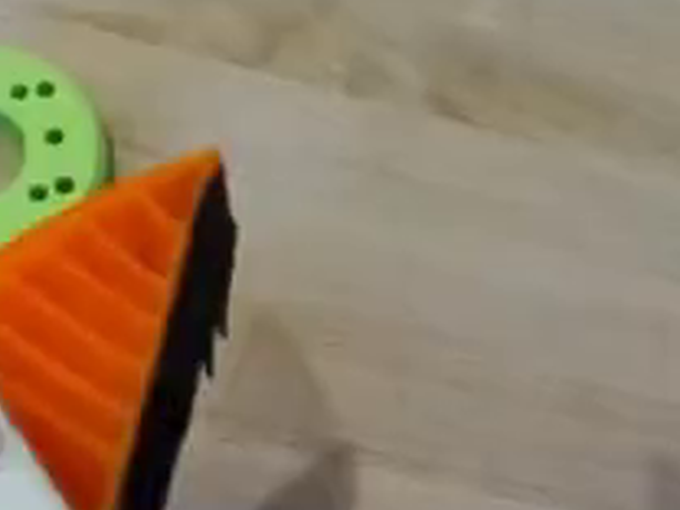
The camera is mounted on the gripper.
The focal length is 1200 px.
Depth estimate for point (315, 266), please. 17.3 inches.
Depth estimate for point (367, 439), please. 16.5 inches.
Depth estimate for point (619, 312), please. 17.4 inches.
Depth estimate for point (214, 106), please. 18.0 inches.
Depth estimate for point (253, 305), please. 17.0 inches.
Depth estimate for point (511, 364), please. 17.0 inches.
